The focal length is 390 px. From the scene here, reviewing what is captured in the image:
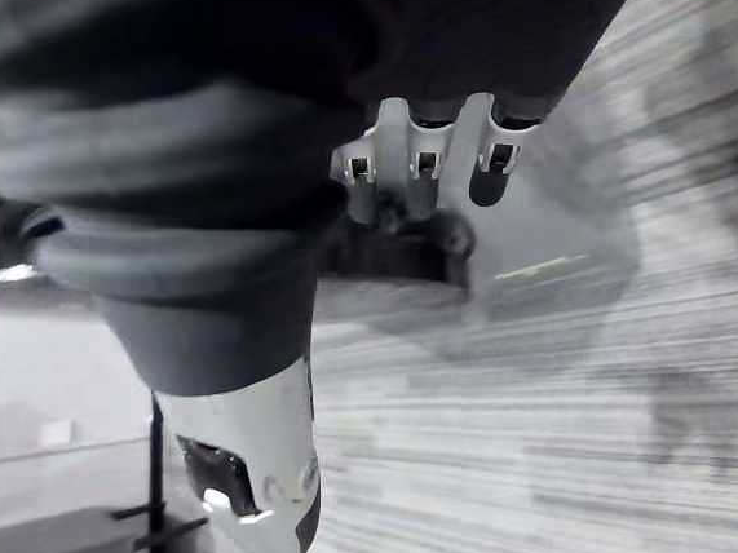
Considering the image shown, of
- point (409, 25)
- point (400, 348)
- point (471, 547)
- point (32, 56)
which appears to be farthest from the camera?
point (400, 348)

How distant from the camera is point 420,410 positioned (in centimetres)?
81.0

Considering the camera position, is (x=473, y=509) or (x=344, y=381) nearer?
(x=473, y=509)

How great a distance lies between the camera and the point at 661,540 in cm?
50.7

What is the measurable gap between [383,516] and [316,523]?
2.966ft

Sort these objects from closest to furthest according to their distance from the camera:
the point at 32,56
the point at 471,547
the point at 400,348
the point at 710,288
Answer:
1. the point at 32,56
2. the point at 710,288
3. the point at 471,547
4. the point at 400,348

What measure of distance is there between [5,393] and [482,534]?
62.65 inches

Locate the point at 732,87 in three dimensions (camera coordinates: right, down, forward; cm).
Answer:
(45.9, -23.9, 49.1)

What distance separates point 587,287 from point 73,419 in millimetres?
1746

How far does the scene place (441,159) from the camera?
6.06 inches

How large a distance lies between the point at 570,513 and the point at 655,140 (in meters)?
0.562

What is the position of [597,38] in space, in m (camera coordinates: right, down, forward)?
(0.046, -0.047, 0.079)

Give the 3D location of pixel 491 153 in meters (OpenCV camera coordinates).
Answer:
(0.043, -0.044, 0.139)

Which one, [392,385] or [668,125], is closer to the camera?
[668,125]

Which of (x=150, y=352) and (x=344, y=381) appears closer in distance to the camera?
(x=150, y=352)

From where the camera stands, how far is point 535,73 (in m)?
0.081

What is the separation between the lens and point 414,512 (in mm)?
801

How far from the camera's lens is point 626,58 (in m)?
0.581

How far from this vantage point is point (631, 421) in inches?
21.39

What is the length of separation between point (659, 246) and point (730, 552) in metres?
0.388

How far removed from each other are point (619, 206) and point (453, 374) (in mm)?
402

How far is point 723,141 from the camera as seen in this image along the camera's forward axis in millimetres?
494

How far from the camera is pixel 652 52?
0.559 meters
